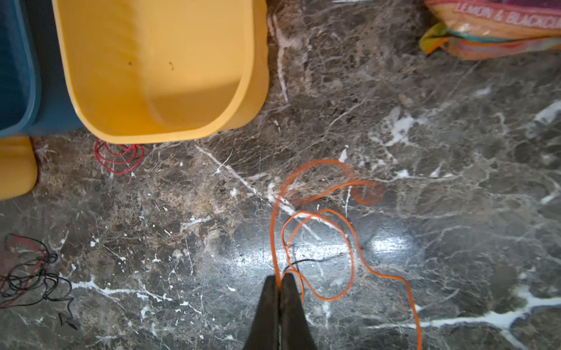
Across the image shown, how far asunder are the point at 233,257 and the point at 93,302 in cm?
25.8

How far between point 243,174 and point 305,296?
130mm

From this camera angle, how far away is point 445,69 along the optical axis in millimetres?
143

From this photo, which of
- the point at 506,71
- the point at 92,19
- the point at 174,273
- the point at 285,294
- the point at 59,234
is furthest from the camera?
the point at 59,234

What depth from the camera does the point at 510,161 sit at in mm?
140

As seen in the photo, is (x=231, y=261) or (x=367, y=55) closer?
(x=367, y=55)

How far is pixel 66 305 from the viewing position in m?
0.311

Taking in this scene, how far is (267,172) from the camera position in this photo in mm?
191

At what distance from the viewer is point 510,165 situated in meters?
0.140

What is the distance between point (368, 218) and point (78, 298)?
17.01 inches

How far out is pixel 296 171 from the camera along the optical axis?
0.183m

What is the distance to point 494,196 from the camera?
14.5 centimetres

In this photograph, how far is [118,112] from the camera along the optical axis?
0.588ft

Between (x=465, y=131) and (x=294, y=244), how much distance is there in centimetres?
16.3

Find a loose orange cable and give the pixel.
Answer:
(349, 260)

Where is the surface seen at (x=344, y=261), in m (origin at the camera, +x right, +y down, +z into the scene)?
(0.059, 0.076, 0.181)

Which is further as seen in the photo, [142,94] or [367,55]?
[142,94]

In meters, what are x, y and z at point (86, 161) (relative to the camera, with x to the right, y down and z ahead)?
(-0.256, -0.014, 0.257)
